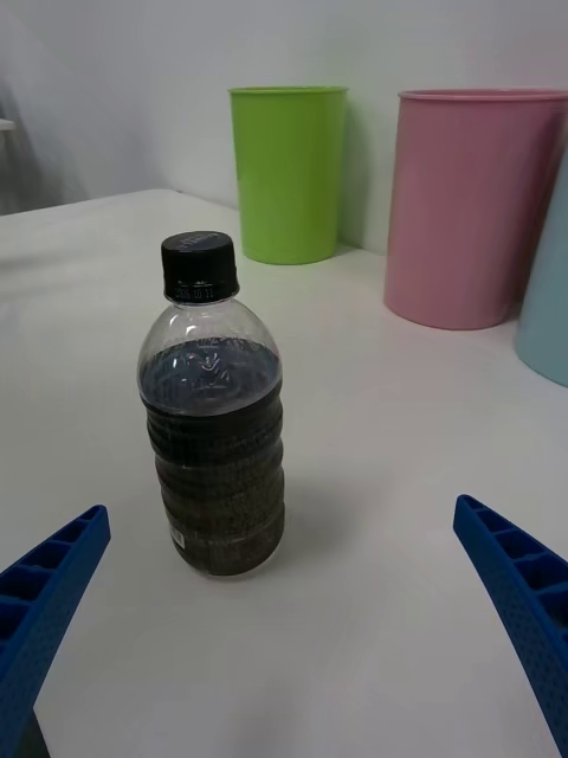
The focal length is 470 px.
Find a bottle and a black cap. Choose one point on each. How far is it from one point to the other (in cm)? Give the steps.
Bottle: at (210, 385), depth: about 19.6 cm
Black cap: at (189, 267), depth: about 18.4 cm
Offset in the image plane: about 4.7 cm
Depth offset = 19.6 - 18.4 = 1.2 cm
Distance = sqrt(offset in the image plane^2 + depth offset^2) = sqrt(4.7^2 + 1.2^2) = 4.9 cm
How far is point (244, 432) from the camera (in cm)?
21.0
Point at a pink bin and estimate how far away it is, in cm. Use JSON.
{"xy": [470, 193], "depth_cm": 43.2}
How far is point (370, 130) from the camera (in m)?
0.649
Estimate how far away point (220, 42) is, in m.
0.791
